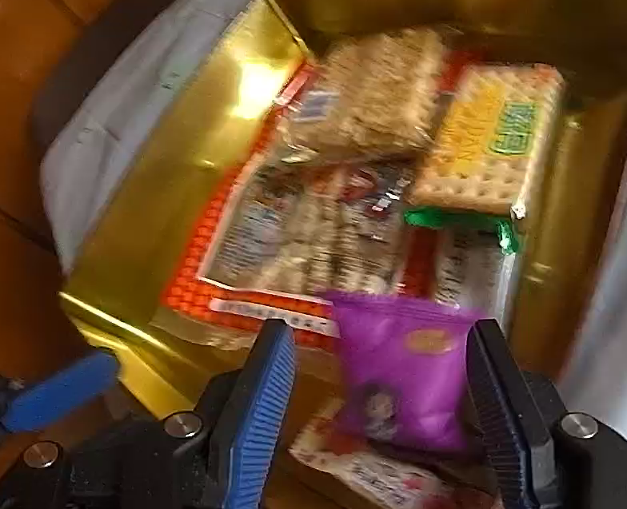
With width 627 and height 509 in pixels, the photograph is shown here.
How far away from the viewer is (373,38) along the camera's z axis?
282 mm

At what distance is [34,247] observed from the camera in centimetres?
90.8

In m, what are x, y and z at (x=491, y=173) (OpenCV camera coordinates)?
(0.070, -0.031, 0.184)

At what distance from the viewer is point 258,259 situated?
0.863 feet

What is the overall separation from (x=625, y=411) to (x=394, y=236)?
126mm

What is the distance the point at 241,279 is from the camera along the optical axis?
26.1cm

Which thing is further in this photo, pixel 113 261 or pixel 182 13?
pixel 182 13

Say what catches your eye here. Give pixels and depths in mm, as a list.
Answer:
- purple pouch (419, 378): 155 mm

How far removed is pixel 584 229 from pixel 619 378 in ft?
0.228

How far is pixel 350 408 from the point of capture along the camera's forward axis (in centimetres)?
16.7

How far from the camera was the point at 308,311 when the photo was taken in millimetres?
221

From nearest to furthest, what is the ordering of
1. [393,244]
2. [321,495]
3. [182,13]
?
[321,495] → [393,244] → [182,13]

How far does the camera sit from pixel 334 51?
0.961 feet

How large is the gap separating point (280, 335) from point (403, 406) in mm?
63

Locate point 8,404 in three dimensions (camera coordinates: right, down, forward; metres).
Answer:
(-0.129, 0.066, 0.171)

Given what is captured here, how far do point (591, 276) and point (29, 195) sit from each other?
3.168ft

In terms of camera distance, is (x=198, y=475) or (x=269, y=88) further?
(x=269, y=88)

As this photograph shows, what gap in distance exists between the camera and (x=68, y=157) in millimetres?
496
